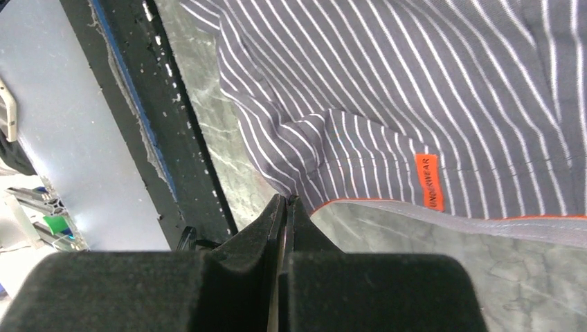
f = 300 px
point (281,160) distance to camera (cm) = 15.8
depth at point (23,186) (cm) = 76.5
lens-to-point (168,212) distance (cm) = 31.5
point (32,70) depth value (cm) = 37.1
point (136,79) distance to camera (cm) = 25.2
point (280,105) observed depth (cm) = 16.9
